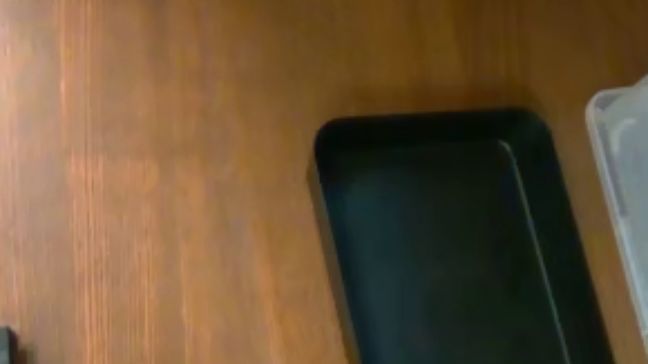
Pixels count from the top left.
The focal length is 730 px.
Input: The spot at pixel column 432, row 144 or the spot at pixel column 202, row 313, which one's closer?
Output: The spot at pixel column 202, row 313.
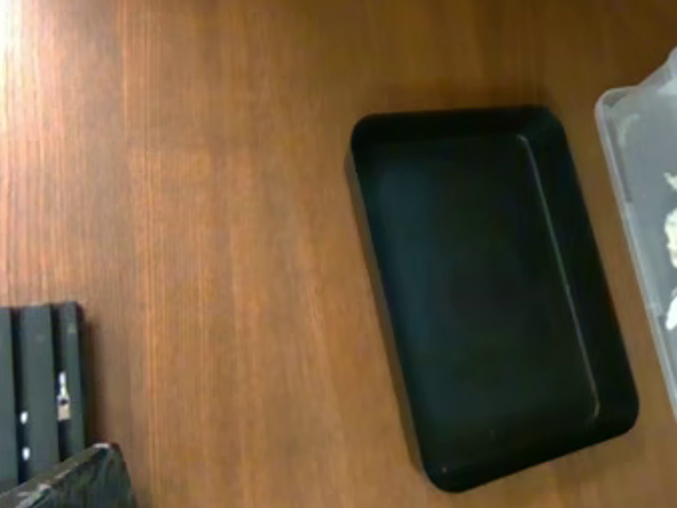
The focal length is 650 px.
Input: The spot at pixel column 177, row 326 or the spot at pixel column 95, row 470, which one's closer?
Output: The spot at pixel column 95, row 470.
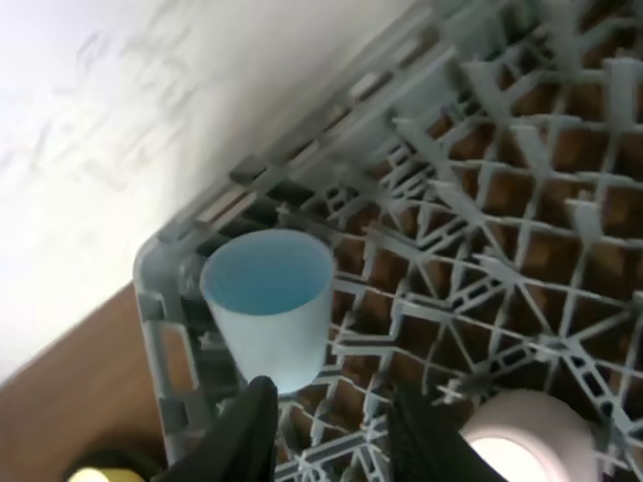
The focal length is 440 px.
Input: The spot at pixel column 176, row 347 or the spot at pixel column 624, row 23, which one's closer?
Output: The spot at pixel column 624, row 23.
